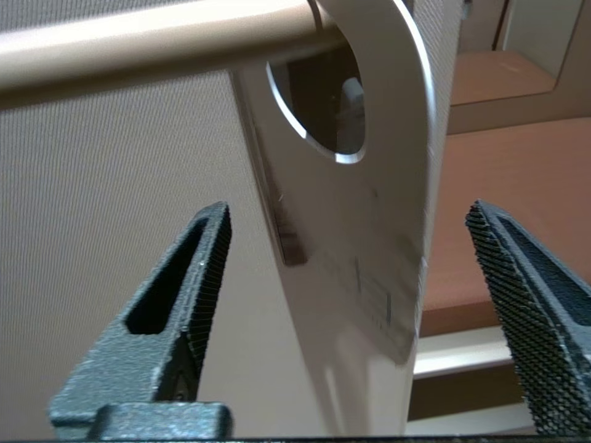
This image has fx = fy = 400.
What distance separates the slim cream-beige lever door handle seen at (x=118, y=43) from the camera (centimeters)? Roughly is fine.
11

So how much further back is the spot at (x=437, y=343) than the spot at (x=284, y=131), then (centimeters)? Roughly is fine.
47

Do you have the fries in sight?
Nope

